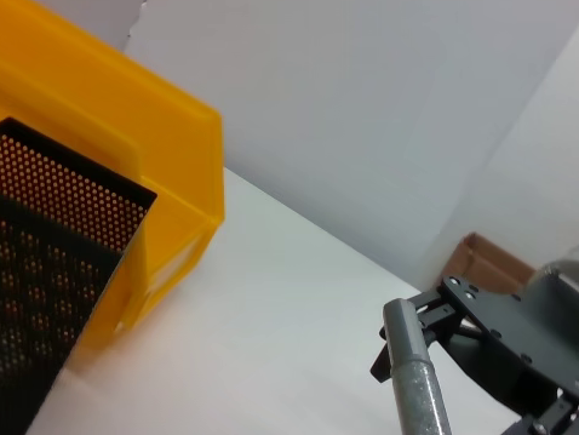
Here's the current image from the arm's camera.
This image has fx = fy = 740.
[request] Q: distance between the spot at pixel column 141, row 391 and the pen holder at pixel column 7, row 312? In inches, please. Reply in plain English.
[reply] The segment joining the spot at pixel column 141, row 391 and the pen holder at pixel column 7, row 312 has a length of 5.1 inches.
[request] What distance is the pen holder at pixel column 7, row 312 from the camera at? In inches, please. Reply in plain English.
[reply] From the lens, the pen holder at pixel column 7, row 312 is about 10.6 inches away.
[request] need distance the spot at pixel column 551, row 233 to the spot at pixel column 24, row 44
In inches, please. Reply in plain English.
[reply] distance from the spot at pixel column 551, row 233 to the spot at pixel column 24, row 44 is roughly 97.9 inches
[request] How long would a straight line from the spot at pixel column 125, row 213 to the spot at pixel column 173, row 56 be? In inches, please. Reply in plain English.
[reply] As the crow flies, the spot at pixel column 125, row 213 to the spot at pixel column 173, row 56 is 20.4 inches.
[request] how far away is the spot at pixel column 24, row 44 from the camera in this shot
In inches, please. Reply in plain English.
[reply] The camera is separated from the spot at pixel column 24, row 44 by 18.3 inches.
[request] the depth at the spot at pixel column 125, row 213? In inches, please. Reply in plain English.
[reply] In camera coordinates, the spot at pixel column 125, row 213 has a depth of 12.9 inches.
[request] is the spot at pixel column 276, row 109 further away than 63 inches from cam
[reply] No
[request] Can you tell if the spot at pixel column 173, row 56 is closer to the camera than the spot at pixel column 141, row 391?
[reply] No
